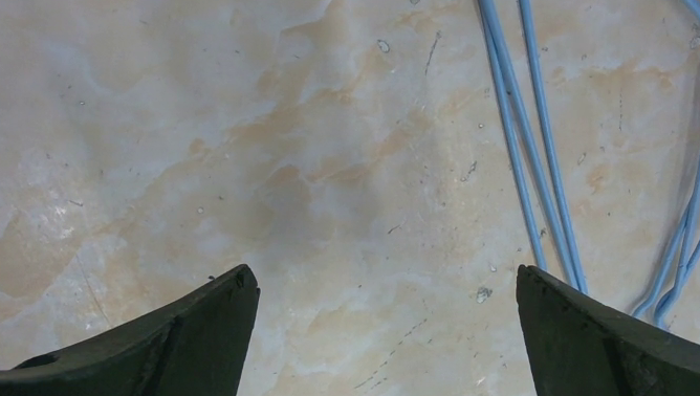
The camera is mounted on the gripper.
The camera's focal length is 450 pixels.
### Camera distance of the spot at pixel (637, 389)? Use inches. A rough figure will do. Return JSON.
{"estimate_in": 3}

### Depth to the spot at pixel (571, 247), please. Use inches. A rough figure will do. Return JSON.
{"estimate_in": 9}

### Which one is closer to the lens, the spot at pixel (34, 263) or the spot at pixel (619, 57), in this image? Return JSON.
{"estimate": "spot at pixel (34, 263)"}

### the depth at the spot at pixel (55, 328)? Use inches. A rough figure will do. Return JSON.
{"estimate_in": 7}

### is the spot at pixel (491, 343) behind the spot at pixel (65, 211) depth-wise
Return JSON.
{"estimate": true}

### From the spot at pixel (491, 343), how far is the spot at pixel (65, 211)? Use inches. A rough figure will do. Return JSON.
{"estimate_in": 8}

